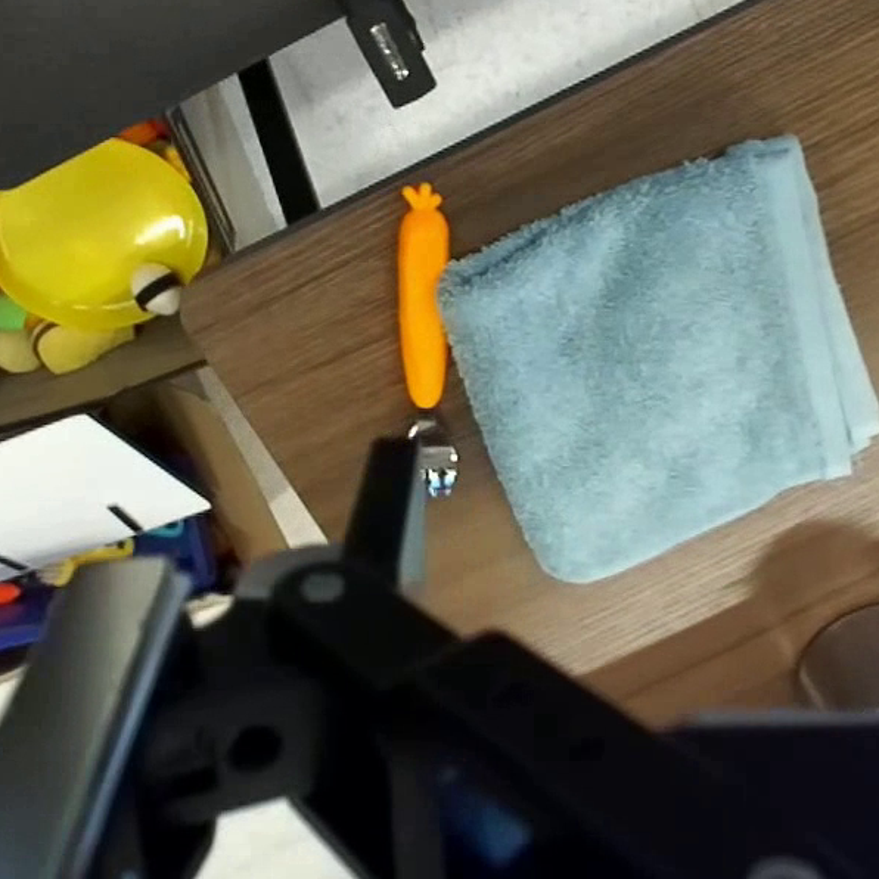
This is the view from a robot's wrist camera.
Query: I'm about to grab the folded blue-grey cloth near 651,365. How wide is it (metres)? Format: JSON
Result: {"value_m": 0.164}
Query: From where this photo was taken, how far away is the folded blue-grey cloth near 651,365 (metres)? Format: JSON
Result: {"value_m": 0.454}
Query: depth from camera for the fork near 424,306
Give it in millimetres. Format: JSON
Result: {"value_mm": 438}
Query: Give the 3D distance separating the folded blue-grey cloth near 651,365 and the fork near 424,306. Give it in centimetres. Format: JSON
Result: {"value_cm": 9.8}
